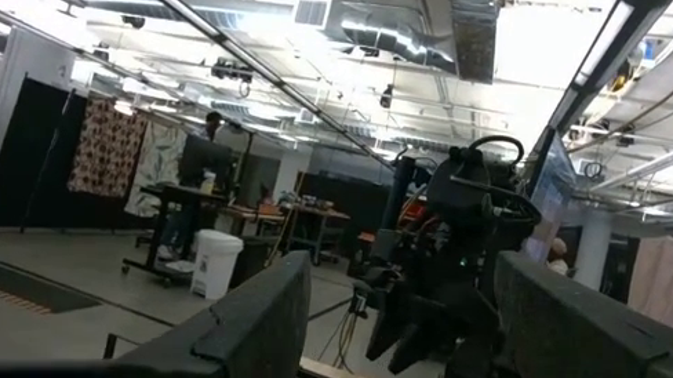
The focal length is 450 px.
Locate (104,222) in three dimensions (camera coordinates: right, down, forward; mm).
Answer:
(-2851, 417, 5652)

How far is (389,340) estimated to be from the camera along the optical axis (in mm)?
490

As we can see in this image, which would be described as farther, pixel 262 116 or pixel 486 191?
pixel 262 116

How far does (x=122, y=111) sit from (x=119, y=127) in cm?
20.4

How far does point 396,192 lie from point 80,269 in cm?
387.6

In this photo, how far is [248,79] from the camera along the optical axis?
5549 millimetres

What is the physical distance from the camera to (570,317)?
7.2cm

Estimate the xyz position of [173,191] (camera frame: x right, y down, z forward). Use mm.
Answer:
(-1625, 22, 4565)

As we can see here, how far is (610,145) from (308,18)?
11.372 feet

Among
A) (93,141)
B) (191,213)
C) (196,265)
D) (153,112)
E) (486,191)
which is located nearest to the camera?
(486,191)

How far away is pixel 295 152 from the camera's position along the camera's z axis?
5.577 m

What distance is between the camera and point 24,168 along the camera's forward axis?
16.021ft

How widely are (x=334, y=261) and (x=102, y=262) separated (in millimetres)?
2474

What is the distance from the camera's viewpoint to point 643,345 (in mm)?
59

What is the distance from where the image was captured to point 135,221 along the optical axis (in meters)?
5.969

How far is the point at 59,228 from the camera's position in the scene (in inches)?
206.54

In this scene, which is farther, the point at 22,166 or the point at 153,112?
the point at 153,112

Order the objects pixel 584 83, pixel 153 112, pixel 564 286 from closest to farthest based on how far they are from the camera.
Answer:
pixel 564 286 < pixel 584 83 < pixel 153 112

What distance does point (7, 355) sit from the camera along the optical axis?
97.16 inches

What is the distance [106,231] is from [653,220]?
21.267 feet

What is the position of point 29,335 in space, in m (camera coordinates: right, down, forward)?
(-1.819, 0.874, 2.739)

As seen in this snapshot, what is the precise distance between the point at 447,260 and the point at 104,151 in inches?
227.77
